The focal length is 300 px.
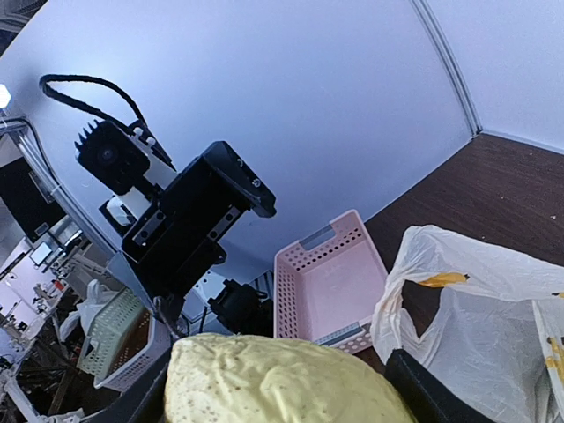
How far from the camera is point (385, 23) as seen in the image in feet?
2.009

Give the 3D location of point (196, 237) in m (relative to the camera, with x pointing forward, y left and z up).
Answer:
(0.235, 0.073, -0.023)

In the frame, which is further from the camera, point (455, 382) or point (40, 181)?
point (40, 181)

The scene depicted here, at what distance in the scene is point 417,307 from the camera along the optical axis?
0.440m

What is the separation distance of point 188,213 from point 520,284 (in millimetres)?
283

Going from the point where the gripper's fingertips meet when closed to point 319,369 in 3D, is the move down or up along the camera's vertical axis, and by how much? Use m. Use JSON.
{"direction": "up", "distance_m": 0.019}

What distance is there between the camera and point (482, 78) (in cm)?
59.0

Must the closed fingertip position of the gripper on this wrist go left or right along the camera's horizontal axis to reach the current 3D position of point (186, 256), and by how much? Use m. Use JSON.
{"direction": "left", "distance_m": 0.083}

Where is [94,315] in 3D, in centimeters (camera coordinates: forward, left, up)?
(62.0, 48.7, -26.8)

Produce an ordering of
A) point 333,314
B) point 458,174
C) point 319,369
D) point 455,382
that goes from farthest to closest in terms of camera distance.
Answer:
point 458,174 > point 333,314 > point 455,382 > point 319,369

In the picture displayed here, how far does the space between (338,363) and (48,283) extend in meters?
3.924

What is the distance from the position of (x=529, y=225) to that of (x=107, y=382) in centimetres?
100.9

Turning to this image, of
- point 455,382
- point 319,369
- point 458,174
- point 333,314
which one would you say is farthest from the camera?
point 458,174

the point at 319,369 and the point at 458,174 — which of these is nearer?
the point at 319,369

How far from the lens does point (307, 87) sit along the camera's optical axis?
0.643m

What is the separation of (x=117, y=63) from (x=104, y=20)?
0.377ft

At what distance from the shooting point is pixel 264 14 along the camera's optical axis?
0.566m

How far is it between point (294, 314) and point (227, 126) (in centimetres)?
42.6

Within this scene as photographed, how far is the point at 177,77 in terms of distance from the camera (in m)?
0.584

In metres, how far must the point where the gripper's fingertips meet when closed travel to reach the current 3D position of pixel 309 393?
0.042

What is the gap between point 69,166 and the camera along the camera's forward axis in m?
0.597

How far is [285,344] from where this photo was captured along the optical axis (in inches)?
2.80

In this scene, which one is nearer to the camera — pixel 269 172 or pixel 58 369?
pixel 269 172

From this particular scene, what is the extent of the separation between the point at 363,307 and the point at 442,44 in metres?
0.680

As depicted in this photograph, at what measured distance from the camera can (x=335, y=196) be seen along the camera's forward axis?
75.0 cm

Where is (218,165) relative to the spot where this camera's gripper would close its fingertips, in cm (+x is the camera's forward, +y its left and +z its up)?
(11.0, 4.9, 8.5)

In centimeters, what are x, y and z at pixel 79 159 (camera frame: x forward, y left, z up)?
(16.2, 13.5, 3.3)
